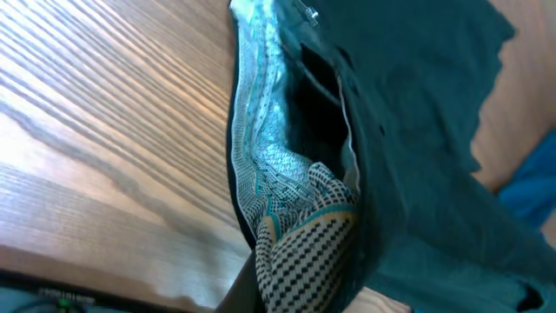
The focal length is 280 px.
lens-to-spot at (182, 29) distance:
25.7 cm
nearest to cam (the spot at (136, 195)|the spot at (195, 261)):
the spot at (136, 195)
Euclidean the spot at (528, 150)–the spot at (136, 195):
82.0 cm
